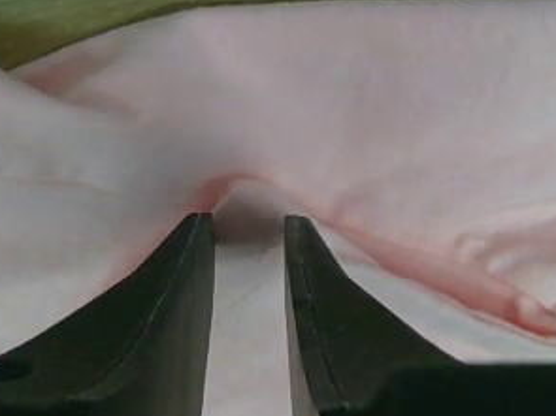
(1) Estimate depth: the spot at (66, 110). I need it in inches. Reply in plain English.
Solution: Seen from the camera, the spot at (66, 110) lies at a depth of 6.0in.
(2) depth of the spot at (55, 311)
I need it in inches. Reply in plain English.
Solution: In this image, the depth of the spot at (55, 311) is roughly 7.1in.
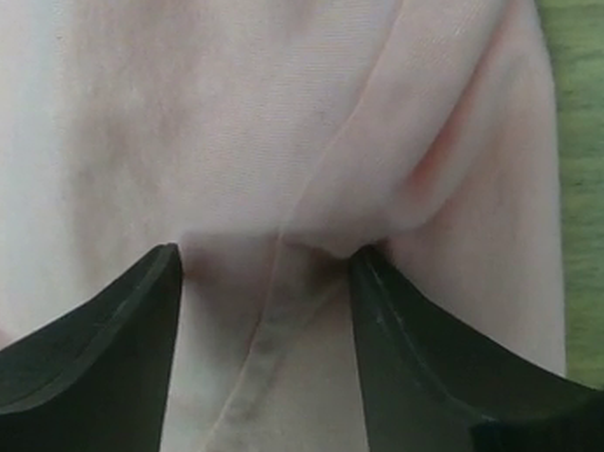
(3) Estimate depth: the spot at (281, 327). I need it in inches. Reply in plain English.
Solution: Seen from the camera, the spot at (281, 327) lies at a depth of 6.1in.
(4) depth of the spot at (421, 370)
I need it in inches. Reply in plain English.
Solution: In this image, the depth of the spot at (421, 370) is roughly 3.2in.
